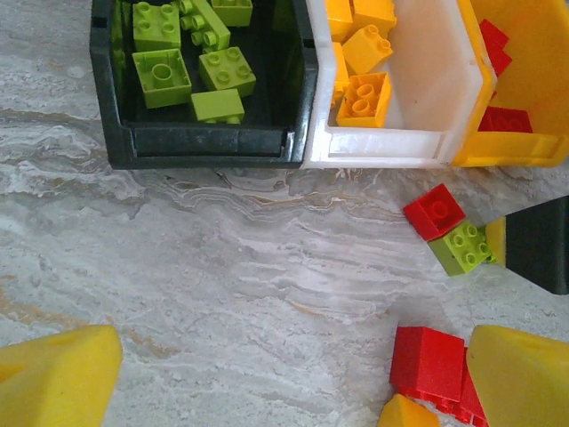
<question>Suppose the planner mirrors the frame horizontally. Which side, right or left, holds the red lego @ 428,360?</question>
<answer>left</answer>
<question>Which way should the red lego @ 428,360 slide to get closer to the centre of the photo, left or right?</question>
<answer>left</answer>
